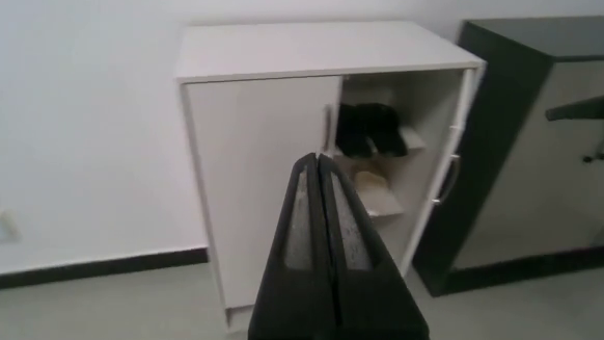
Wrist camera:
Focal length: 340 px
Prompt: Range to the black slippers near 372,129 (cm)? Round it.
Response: Roughly 74 cm from the viewpoint.

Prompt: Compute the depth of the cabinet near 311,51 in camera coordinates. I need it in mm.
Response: I'd estimate 551 mm.

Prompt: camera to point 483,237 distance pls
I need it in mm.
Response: Maybe 844 mm.

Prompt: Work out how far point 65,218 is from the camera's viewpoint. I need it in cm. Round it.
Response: The depth is 86 cm.

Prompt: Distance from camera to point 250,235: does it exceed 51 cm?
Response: Yes

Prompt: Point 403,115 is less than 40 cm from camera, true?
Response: No

